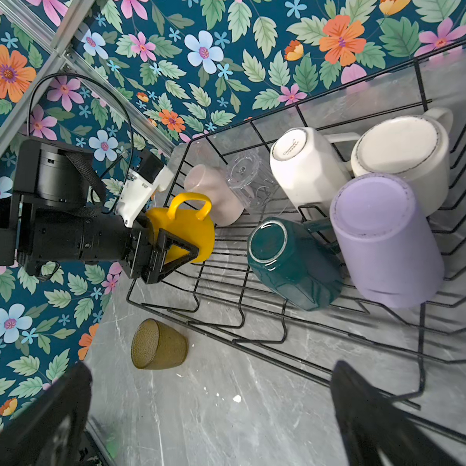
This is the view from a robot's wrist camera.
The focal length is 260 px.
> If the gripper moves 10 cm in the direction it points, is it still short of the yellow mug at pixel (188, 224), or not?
Yes.
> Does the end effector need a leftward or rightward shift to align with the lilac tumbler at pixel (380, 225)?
Looks like right.
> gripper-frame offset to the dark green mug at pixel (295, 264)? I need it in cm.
It's 9.3 cm to the right, 6.3 cm down and 16.0 cm forward in the gripper's frame.
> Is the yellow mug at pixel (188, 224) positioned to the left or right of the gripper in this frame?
Should be left.
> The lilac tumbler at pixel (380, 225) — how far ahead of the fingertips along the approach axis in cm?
Roughly 11.7 cm ahead of the tips.
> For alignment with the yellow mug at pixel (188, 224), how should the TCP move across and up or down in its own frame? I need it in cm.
In the tool frame, pointing the fingers straight at the yellow mug at pixel (188, 224) calls for a shift of 2.2 cm to the left and 7.9 cm down.
